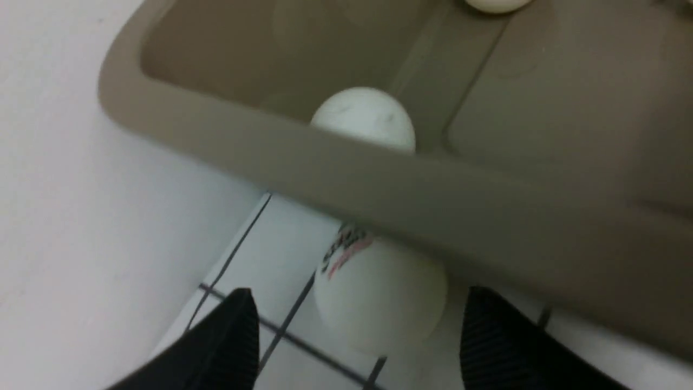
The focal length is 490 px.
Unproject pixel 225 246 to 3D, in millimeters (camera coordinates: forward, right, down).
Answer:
(209, -52, 19)

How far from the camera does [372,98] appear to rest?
0.168 m

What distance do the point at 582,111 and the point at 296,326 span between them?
130 millimetres

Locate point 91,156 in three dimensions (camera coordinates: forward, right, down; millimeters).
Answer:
(157, -82, -14)

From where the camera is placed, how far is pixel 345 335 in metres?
0.150

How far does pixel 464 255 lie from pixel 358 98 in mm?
108

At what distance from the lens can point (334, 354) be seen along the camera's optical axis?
168 millimetres

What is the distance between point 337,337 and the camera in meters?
0.172

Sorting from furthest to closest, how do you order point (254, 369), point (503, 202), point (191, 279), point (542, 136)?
point (191, 279), point (542, 136), point (254, 369), point (503, 202)

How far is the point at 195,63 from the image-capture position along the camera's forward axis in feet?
0.481

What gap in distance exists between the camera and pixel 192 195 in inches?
7.44

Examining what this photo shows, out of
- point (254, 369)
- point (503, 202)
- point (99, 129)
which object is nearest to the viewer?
point (503, 202)

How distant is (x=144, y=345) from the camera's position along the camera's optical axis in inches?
7.49

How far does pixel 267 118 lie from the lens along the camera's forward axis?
0.102 m

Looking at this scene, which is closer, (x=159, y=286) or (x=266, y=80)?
(x=266, y=80)

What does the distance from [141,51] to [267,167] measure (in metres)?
0.066

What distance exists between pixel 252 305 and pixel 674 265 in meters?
0.081

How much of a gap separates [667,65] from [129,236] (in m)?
0.200

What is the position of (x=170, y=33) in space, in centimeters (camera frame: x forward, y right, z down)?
(13.9, -5.0, -4.8)

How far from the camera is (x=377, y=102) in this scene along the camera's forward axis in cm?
16.7

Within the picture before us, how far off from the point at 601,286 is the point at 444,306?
0.097 meters

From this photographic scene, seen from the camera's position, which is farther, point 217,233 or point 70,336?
point 217,233

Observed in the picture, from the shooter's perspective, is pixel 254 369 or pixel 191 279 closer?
pixel 254 369
